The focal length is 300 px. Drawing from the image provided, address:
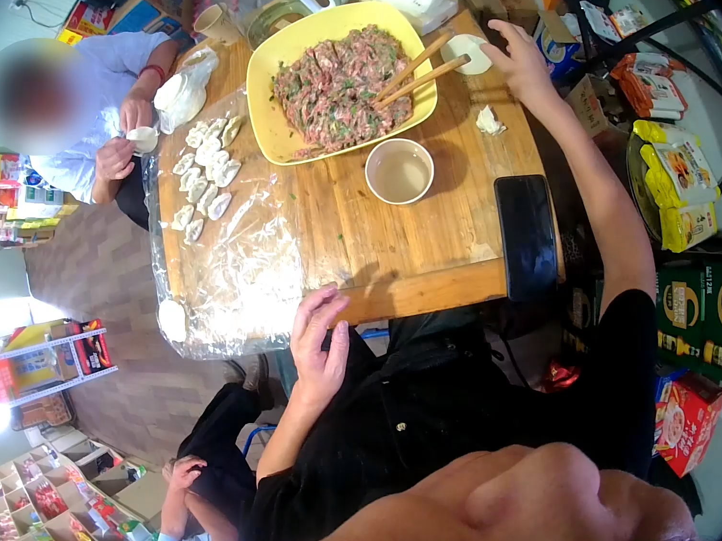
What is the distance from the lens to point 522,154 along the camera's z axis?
342 mm

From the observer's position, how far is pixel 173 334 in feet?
1.594

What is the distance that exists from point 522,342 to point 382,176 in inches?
34.17

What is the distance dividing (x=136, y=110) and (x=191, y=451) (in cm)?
92.7

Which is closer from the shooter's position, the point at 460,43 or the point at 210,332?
the point at 460,43

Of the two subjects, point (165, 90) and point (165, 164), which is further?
point (165, 164)

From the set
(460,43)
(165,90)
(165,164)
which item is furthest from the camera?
(165,164)

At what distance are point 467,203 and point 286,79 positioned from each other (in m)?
0.303

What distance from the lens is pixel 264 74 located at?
34.4cm

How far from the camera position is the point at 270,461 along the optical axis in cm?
37.4

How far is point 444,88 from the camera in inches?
14.21

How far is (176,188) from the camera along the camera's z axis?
48.6 centimetres

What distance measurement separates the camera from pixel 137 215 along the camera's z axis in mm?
600

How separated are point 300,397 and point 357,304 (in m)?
0.151

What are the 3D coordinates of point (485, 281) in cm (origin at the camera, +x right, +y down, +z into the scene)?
(16.6, 1.4, 36.9)

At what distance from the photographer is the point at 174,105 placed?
40.7 centimetres

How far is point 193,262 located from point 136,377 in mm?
1700

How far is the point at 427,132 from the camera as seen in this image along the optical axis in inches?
14.75

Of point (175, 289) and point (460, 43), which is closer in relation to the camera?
point (460, 43)

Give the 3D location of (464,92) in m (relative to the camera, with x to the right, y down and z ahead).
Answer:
(0.153, -0.260, 0.355)

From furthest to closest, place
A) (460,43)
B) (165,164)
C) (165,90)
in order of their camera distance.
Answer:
1. (165,164)
2. (165,90)
3. (460,43)

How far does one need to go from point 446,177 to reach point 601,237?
8.89 inches

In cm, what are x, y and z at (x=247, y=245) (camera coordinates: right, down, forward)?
(-17.8, -4.0, 44.0)
